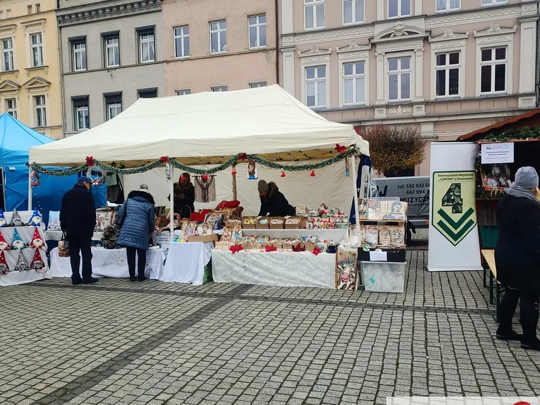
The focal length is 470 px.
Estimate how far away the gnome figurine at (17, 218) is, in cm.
839.1
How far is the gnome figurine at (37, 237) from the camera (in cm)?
856.2
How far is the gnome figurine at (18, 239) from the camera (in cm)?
837.5
